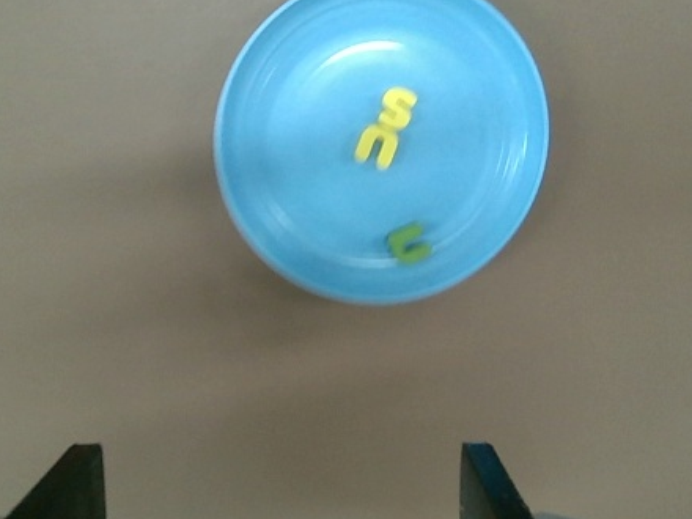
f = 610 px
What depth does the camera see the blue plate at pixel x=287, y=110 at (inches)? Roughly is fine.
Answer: 14in
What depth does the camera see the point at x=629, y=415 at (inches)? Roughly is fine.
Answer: 18in
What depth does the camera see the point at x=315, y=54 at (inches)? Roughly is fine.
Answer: 14in
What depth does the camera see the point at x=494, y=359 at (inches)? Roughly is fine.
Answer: 17in
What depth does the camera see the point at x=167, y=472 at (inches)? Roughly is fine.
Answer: 17in
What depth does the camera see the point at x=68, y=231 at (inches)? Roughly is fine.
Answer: 15in
